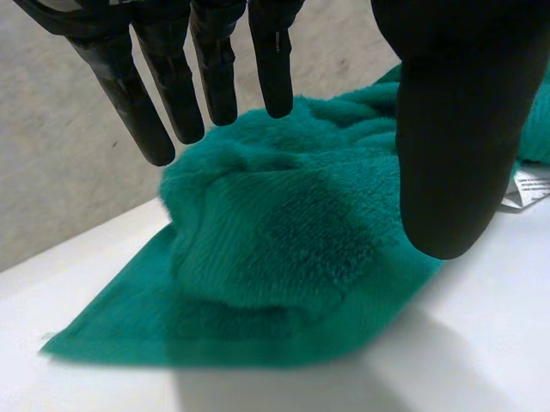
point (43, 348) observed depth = 25 centimeters
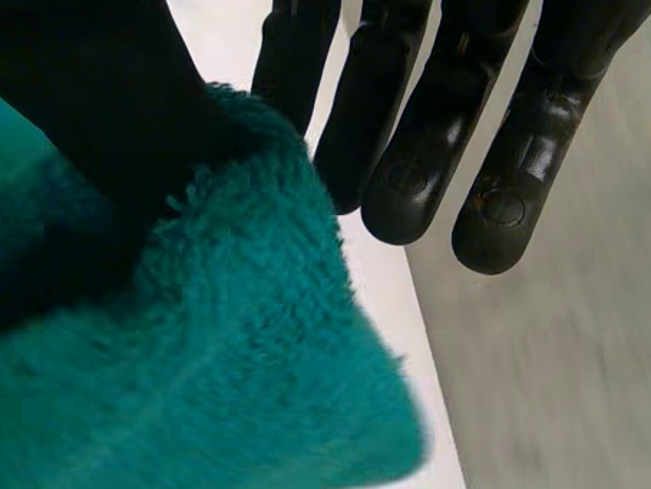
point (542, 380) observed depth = 59 centimeters
